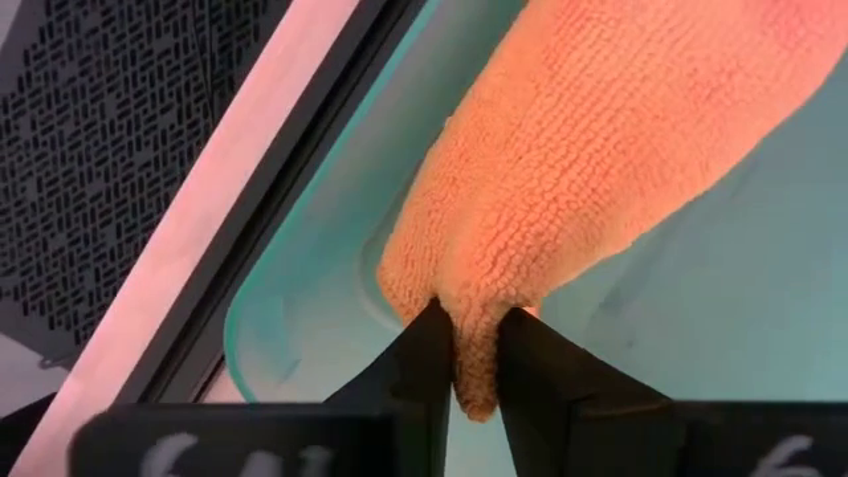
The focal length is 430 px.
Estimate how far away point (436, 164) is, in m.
0.113
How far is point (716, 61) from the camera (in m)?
0.101
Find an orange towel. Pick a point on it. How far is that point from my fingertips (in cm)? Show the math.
Where the fingertips would meet: at (467, 318), depth ≈ 11.0 cm
Orange towel: at (631, 92), depth ≈ 10.1 cm
Forward = object depth − fingertip depth = 10.1 − 11.0 = -0.9 cm
Right of the fingertips ≈ 3.8 cm
Down from the fingertips ≈ -5.5 cm
Total distance = √(forward² + right² + down²) = √((-0.9)² + 3.8² + (-5.5)²) = 6.7 cm
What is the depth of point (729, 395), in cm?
14.0
